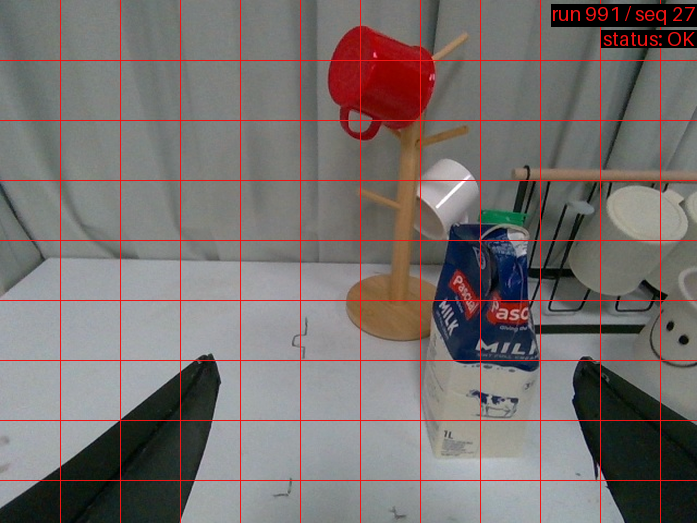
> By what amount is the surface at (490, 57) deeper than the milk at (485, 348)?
6.1 inches.
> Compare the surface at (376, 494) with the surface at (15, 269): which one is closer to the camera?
The surface at (376, 494).
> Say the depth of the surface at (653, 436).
3.0 inches.
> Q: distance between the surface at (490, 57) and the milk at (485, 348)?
12.7 inches.
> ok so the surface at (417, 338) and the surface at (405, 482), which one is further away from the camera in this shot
The surface at (417, 338).
